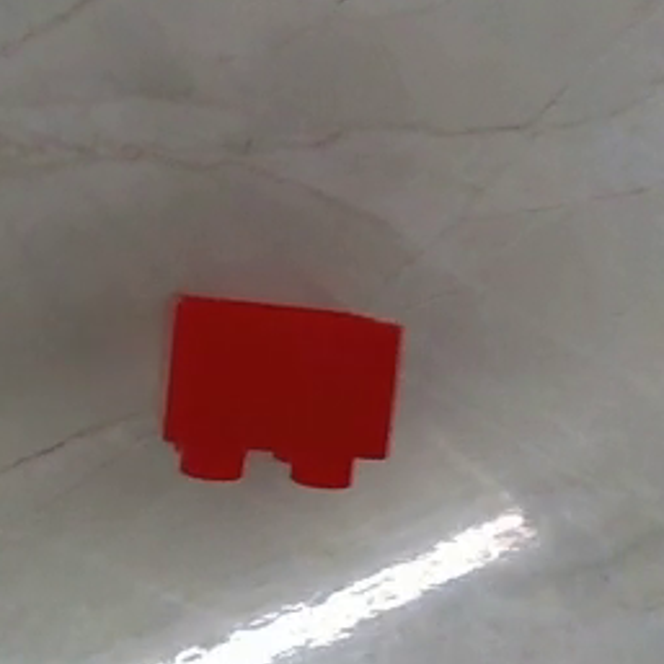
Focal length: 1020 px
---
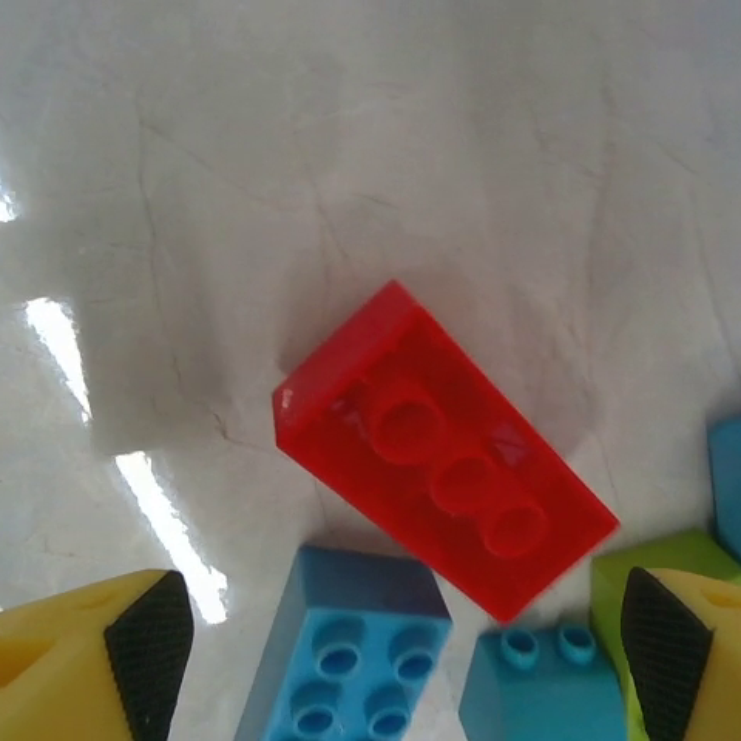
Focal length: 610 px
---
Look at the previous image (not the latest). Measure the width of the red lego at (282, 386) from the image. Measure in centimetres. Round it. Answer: roughly 2 centimeters
